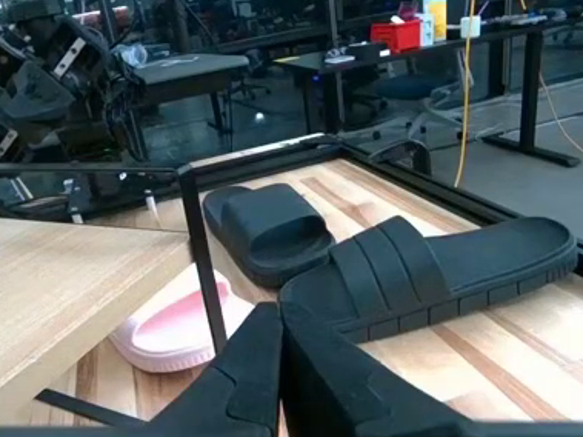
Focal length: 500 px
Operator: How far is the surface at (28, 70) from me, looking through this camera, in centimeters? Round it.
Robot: I'd say 49 centimeters.
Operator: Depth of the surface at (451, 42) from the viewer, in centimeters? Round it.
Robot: 265 centimeters.
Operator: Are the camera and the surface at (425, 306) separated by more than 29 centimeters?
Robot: Yep.
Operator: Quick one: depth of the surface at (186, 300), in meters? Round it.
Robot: Depth: 0.39 meters.
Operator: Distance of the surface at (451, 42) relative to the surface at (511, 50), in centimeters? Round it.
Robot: 238 centimeters
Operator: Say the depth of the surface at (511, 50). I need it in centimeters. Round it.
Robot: Roughly 467 centimeters from the viewpoint.
